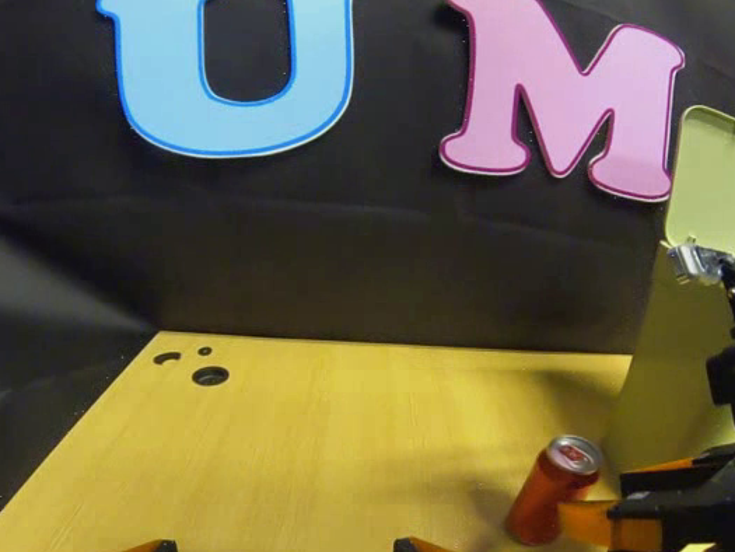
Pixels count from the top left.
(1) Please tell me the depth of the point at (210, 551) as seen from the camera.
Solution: 11.9 in
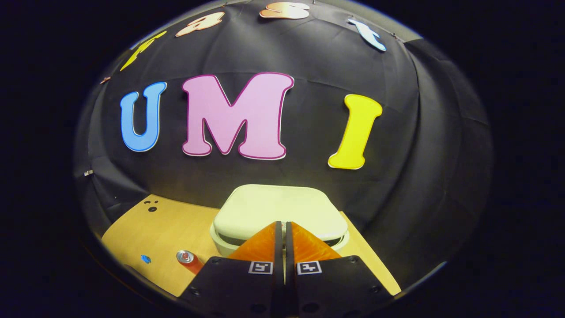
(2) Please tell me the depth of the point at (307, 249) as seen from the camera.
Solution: 3.5 in
